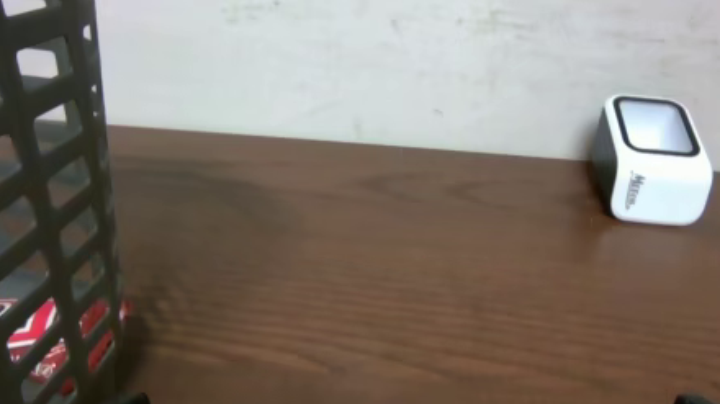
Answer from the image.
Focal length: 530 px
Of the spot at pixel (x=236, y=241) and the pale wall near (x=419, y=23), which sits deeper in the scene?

The pale wall near (x=419, y=23) is the more distant one.

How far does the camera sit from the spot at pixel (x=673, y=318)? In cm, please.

Depth: 35.4 centimetres.

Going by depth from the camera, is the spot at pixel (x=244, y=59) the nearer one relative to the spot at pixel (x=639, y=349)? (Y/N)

N.

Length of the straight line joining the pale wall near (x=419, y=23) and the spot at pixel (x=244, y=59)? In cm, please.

My estimate is 18.2 centimetres.

